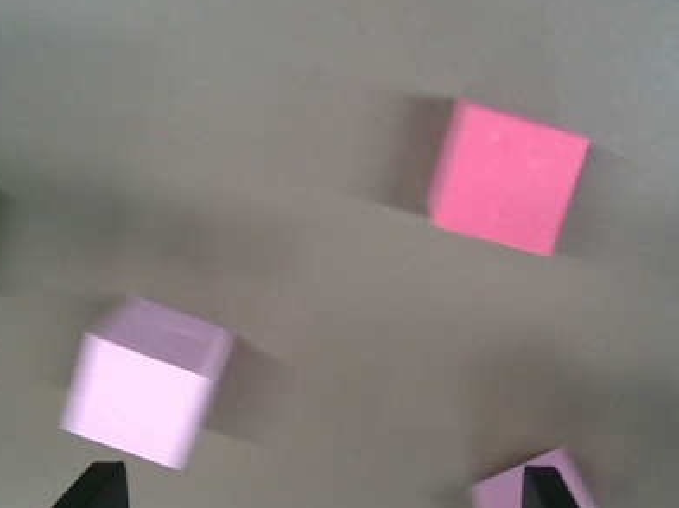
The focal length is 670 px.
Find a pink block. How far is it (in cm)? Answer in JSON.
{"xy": [151, 361], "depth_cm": 34.5}
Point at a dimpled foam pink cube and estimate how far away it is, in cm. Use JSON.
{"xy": [496, 496], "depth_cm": 41.3}
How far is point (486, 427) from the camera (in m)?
0.416
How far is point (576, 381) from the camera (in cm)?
40.6
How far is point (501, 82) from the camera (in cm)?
36.3
